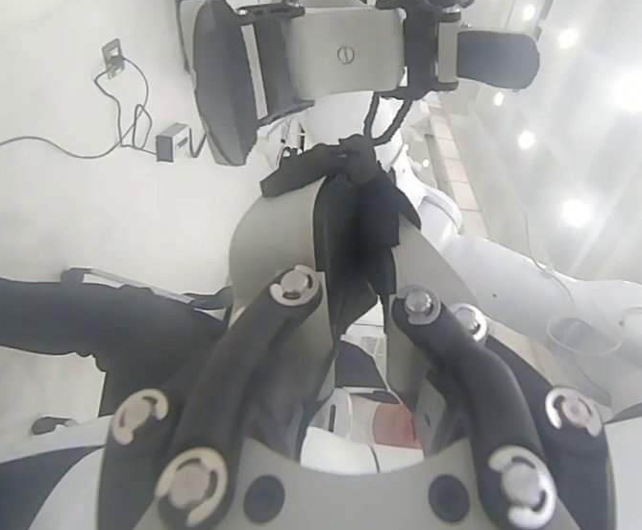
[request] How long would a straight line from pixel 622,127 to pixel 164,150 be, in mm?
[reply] Straight line: 4913 millimeters.
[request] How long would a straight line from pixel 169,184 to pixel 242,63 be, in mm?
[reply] Straight line: 2270 millimeters.
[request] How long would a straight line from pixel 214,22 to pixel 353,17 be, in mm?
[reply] Straight line: 67 millimeters.
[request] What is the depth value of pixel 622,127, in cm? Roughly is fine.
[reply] I'd say 439 centimeters.
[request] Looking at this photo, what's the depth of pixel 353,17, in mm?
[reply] I'd estimate 176 millimeters.
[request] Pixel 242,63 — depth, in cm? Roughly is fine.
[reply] 16 centimeters.
